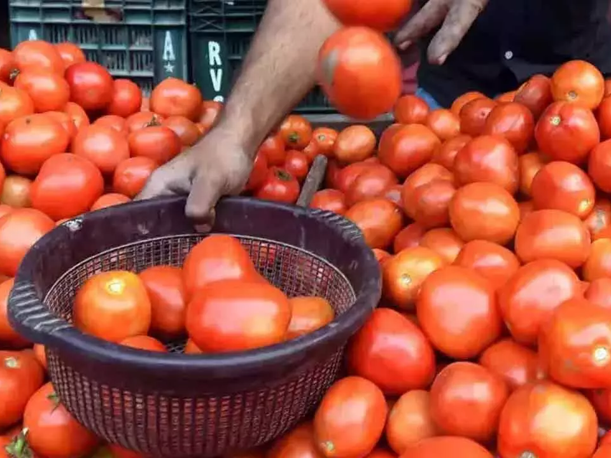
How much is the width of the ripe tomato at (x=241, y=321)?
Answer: About 50mm
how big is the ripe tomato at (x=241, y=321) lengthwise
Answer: About 73mm
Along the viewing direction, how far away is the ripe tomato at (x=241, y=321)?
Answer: About 786mm
